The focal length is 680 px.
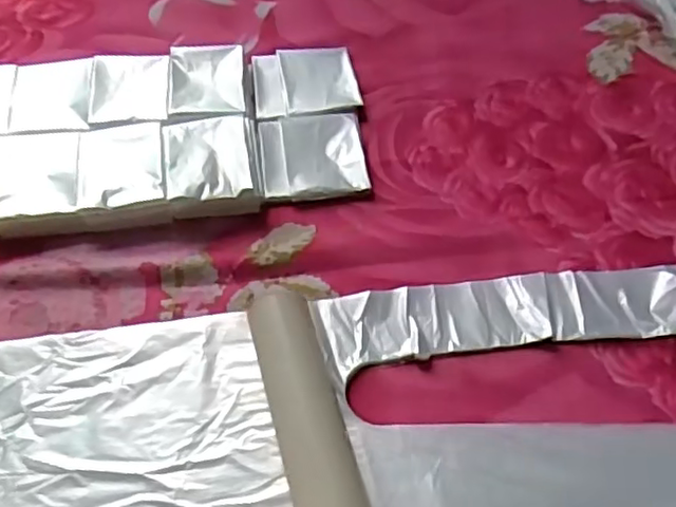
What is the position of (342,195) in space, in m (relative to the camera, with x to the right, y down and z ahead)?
(0.004, -0.043, 0.512)

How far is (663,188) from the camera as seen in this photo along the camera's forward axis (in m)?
0.508

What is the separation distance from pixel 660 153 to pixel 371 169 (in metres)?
0.225

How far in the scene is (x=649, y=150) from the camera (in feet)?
1.738

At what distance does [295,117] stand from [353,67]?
76 mm

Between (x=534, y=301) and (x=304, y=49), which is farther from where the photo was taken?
(x=304, y=49)

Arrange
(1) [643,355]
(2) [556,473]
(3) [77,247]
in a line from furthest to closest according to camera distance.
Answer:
(3) [77,247] > (1) [643,355] > (2) [556,473]

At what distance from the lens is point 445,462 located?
0.390 m

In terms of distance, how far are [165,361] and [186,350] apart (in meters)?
0.015

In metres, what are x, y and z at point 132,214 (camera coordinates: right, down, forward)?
(-0.148, -0.028, 0.491)

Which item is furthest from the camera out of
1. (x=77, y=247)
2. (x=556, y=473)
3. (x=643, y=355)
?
(x=77, y=247)

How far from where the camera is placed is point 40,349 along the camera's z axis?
440 mm

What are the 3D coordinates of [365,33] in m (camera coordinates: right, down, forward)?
(0.026, -0.203, 0.627)

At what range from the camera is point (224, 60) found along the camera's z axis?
1.874 ft

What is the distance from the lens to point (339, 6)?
650mm

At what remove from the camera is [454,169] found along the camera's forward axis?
527mm

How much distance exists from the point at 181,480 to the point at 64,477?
2.62 inches

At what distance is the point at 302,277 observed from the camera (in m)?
0.472

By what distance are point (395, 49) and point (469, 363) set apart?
31.3 centimetres

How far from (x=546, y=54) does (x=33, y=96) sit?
436 millimetres

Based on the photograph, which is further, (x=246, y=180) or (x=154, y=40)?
(x=154, y=40)

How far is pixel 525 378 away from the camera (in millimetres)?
421
